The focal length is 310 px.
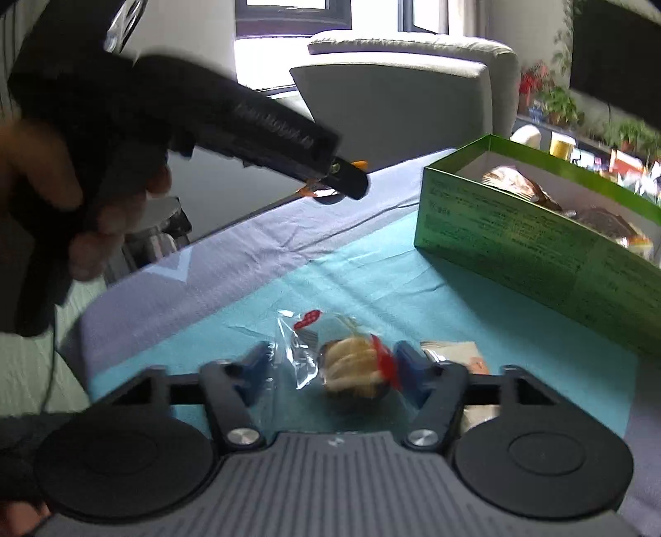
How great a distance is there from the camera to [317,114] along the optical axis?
0.844 metres

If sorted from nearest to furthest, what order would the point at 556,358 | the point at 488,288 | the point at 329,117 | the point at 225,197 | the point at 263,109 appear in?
1. the point at 263,109
2. the point at 556,358
3. the point at 488,288
4. the point at 329,117
5. the point at 225,197

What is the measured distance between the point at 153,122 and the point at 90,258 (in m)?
0.060

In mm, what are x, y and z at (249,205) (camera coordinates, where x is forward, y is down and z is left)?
(1225, -285, 350)

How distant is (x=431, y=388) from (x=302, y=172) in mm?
90

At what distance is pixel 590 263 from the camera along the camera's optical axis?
147 millimetres

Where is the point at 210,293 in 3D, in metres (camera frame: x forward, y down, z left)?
(0.203, 0.013, 0.086)

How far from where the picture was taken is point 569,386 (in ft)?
0.432

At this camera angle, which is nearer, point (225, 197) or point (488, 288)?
point (488, 288)

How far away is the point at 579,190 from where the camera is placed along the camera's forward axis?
0.271 m

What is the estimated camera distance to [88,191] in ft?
0.279

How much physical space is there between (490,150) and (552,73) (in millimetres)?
2390

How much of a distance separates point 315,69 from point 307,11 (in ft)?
2.408

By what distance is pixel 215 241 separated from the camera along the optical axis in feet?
0.842

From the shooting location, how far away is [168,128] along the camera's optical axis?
8.7cm

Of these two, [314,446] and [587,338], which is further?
[587,338]

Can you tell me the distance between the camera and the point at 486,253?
0.203 m

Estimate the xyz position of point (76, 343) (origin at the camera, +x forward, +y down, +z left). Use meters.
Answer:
(0.159, 0.050, 0.186)

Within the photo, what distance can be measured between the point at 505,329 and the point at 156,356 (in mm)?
218

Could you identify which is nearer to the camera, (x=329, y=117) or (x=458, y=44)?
(x=458, y=44)

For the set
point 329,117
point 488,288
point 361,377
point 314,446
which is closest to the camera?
point 314,446

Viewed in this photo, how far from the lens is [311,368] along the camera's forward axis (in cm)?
12.0

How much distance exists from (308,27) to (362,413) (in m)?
1.503
